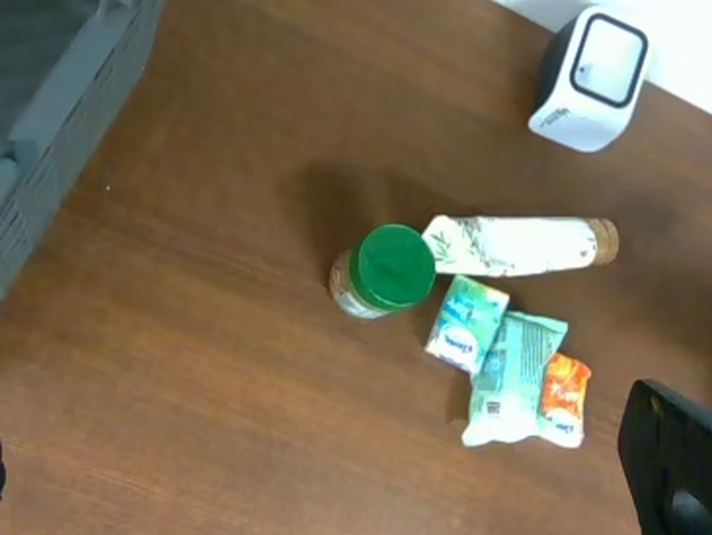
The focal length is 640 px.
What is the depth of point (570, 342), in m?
0.619
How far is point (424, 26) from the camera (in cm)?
69.0
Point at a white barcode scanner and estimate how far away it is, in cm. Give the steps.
Position in the image: (595, 59)
Endpoints: (567, 144), (613, 12)
Span in pixels = √((613 − 567)² + (144 − 12)²) = 140 px
Real span ≈ 14.2 cm
Distance = focal length × real span ÷ span in pixels = 640 × 14.2 ÷ 140 = 64.9 cm
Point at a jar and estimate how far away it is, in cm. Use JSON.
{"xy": [383, 270], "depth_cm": 50.2}
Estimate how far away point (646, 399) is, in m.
0.088
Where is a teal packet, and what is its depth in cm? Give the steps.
Position in the image: (504, 403)
Endpoints: (495, 440), (531, 314)
Span in pixels = √((531 − 495)² + (440 − 314)²) = 131 px
Real span ≈ 11.4 cm
Distance = focal length × real span ÷ span in pixels = 640 × 11.4 ÷ 131 = 55.7 cm
